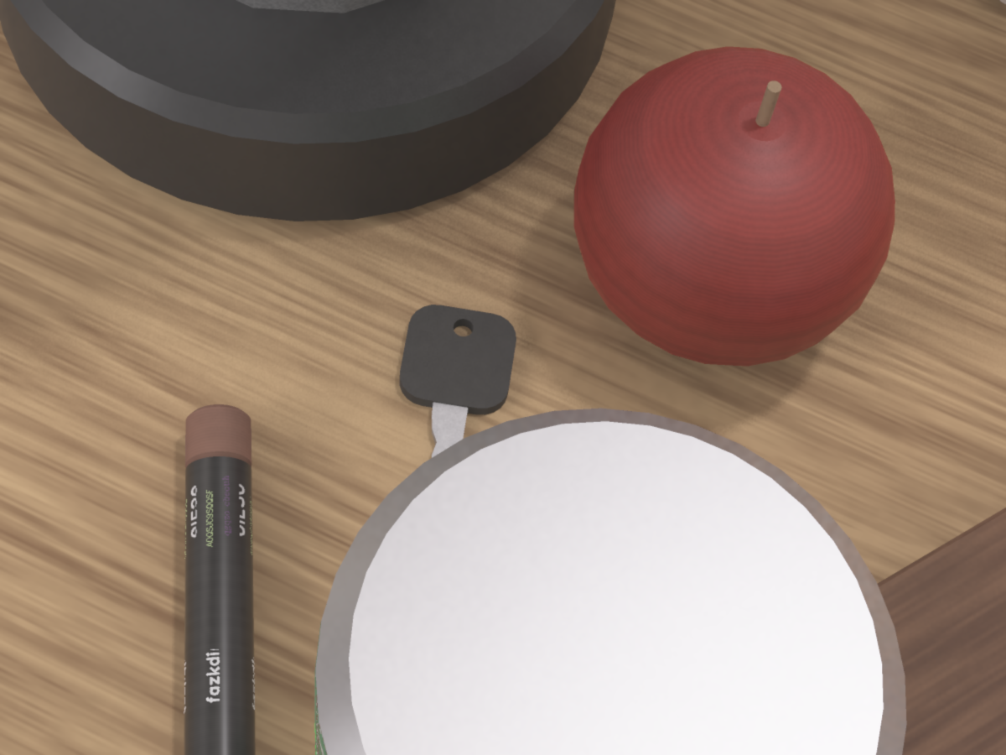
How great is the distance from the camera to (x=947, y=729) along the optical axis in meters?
0.324

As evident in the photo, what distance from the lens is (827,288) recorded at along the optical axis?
347 mm

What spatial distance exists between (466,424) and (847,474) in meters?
0.075

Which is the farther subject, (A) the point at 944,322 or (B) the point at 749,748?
(A) the point at 944,322

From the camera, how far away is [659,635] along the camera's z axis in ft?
0.778

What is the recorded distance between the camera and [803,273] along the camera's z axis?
342 millimetres

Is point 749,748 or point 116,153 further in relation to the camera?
point 116,153

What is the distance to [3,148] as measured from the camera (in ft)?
1.290

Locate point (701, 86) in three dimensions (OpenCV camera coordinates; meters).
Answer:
(0.036, -0.053, 0.348)

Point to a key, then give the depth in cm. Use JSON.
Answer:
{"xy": [456, 367], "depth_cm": 37.5}

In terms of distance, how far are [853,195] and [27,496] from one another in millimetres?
162

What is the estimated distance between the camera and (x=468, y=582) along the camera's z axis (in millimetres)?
238

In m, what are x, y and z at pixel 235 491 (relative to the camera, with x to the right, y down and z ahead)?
(-0.049, 0.021, 0.349)

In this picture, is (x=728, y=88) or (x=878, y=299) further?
(x=878, y=299)

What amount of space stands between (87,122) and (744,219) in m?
0.134

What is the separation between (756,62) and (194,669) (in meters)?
0.149

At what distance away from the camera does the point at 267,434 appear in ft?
1.206

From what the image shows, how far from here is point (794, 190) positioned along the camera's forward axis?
33.9cm
